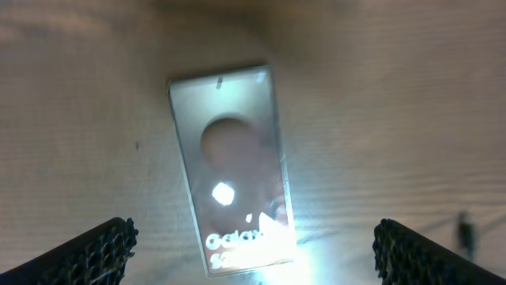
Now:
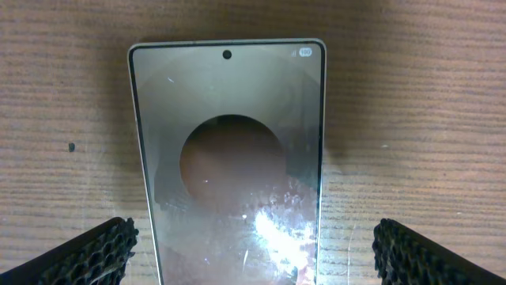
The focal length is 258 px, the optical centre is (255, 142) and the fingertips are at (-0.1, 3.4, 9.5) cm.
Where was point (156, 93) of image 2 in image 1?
[184, 109]
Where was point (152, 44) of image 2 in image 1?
[180, 81]
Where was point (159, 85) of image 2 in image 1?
[185, 104]
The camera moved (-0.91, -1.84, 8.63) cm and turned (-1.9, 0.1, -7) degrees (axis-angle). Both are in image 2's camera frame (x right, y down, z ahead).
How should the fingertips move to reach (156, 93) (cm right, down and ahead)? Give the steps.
Same point in image 1: (184, 109)
Lens distortion: small
Without the rotation = (184, 109) rotated by (1.9, -0.1, 7) degrees = (188, 92)
Shift in x = 188 - 156 = 32 px
Pixels from centre = 188 - 255 = -67 px
Depth = (focal length × move right - pixels from centre × move ahead) / shift = (258 × (-0.91) - (-67) × 8.63) / 32 = (-234.78 - (-578.21)) / 32 = 343.43 / 32 = 10.7 cm
Right of the camera = (x - centre x) × depth / focal length = (156 - 255) × 10.7 / 258 = -4.1 cm
Down from the camera = (y - centre y) × depth / focal length = (93 - 142) × 10.7 / 258 = -2.0 cm
From the fingertips = (right, down, depth) - fingertips = (-4.1, -2.0, 10.7) - (-0.1, 3.4, 9.5) = (-4.0, -5.4, 1.2) cm
Between the fingers? no
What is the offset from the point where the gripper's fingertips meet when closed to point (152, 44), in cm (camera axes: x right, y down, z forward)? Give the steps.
Same point in image 1: (180, 81)
Lens distortion: small
Without the rotation = (180, 81) rotated by (1.9, -0.1, 7) degrees = (187, 63)
Shift in x = 187 - 152 = 35 px
Pixels from centre = 187 - 255 = -68 px
Depth = (focal length × move right - pixels from centre × move ahead) / shift = (258 × (-0.91) - (-68) × 8.63) / 35 = (-234.78 - (-586.84)) / 35 = 352.06 / 35 = 10.1 cm
Right of the camera = (x - centre x) × depth / focal length = (152 - 255) × 10.1 / 258 = -4.0 cm
Down from the camera = (y - centre y) × depth / focal length = (44 - 142) × 10.1 / 258 = -3.8 cm
From the fingertips = (right, down, depth) - fingertips = (-4.0, -3.8, 10.1) - (-0.1, 3.4, 9.5) = (-3.9, -7.2, 0.6) cm
Between the fingers? no
